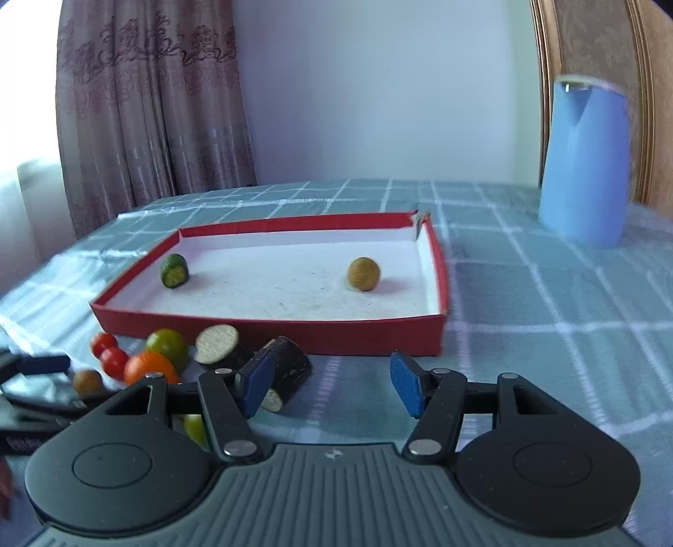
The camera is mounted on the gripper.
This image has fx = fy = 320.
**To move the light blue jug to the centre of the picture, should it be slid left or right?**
left

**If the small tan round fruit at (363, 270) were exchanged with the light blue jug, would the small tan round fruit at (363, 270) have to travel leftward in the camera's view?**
no

